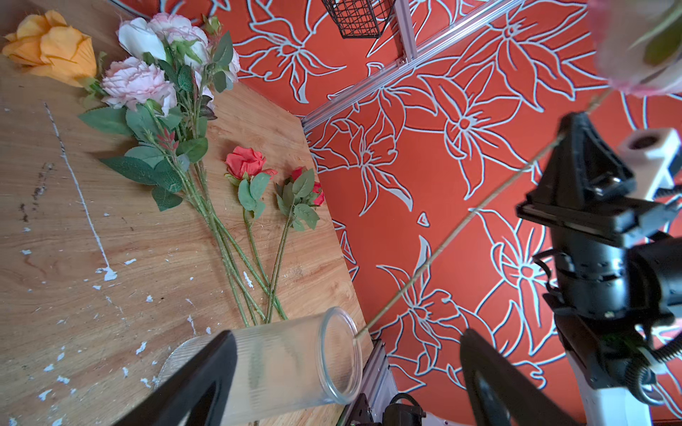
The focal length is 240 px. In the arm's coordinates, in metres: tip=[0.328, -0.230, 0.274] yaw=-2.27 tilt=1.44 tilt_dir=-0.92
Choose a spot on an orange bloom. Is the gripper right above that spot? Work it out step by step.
Orange bloom: at (69, 63)
Spot straight below the gripper: (46, 421)
Gap right in the picture ≈ -0.176 m, after correcting for the viewing angle (in raw pixels, the point is right of the landing spot)
Gap up in the picture ≈ 0.233 m
Picture right, in the arm's axes = (cos(yaw), sin(yaw)) = (cos(-2.27), sin(-2.27)) = (-0.644, -0.765)
Picture up, in the arm's axes = (-sin(yaw), cos(yaw)) = (0.765, -0.644)
Move = gap right × picture right + gap up × picture up = -0.176 × (-0.644, -0.765) + 0.233 × (0.765, -0.644) = (0.292, -0.015) m
New position = tip + move = (0.328, -0.230) + (0.292, -0.015) = (0.620, -0.245) m
Length of the move = √(0.292² + (-0.015)²) = 0.292 m
Lined up (within 0.02 m)? 0.292 ≥ 0.02, so no
